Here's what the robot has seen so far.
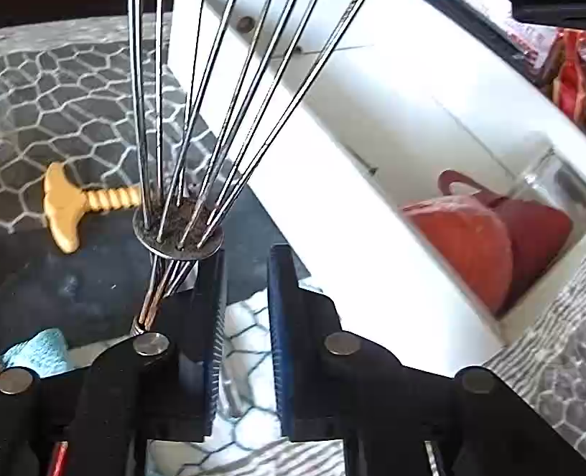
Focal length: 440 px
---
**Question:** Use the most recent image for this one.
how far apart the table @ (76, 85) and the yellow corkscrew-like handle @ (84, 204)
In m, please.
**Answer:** 0.16 m

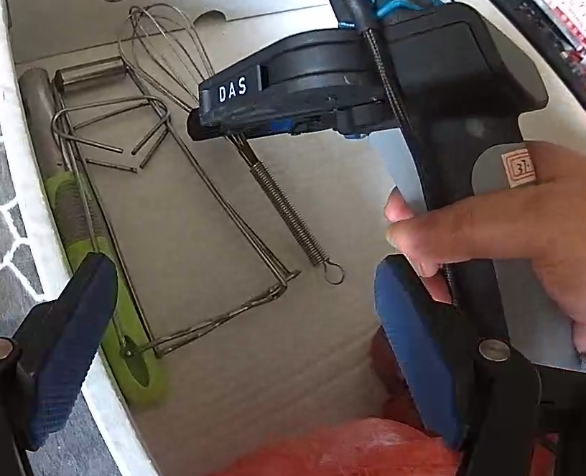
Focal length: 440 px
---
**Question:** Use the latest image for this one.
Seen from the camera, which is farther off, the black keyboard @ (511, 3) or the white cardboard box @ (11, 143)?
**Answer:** The black keyboard

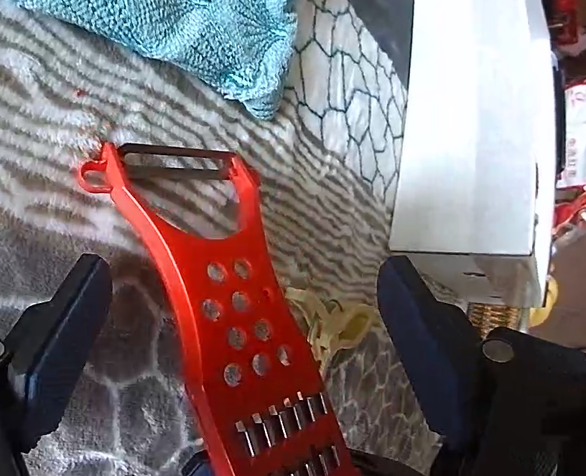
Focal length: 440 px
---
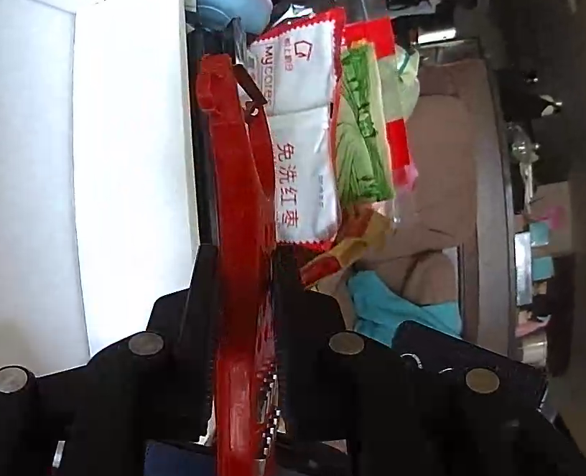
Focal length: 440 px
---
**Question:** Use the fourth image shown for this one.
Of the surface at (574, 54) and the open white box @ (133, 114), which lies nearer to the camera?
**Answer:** The open white box @ (133, 114)

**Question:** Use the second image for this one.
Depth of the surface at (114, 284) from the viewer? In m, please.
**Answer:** 0.11 m

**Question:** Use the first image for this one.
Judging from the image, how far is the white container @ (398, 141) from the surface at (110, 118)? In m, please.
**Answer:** 0.29 m

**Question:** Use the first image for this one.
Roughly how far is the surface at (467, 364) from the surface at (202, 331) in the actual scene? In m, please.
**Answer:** 0.18 m

